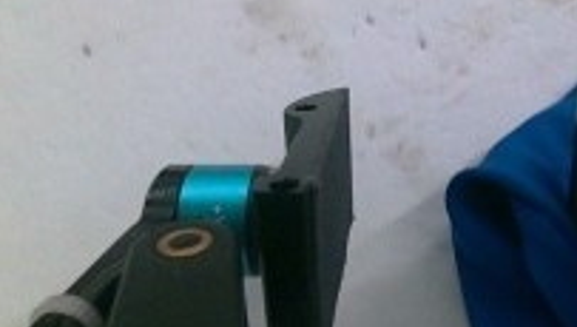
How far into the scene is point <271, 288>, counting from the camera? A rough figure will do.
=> 3 inches.
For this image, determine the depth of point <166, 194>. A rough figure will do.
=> 3 inches.
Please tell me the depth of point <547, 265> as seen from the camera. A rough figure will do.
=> 4 inches.
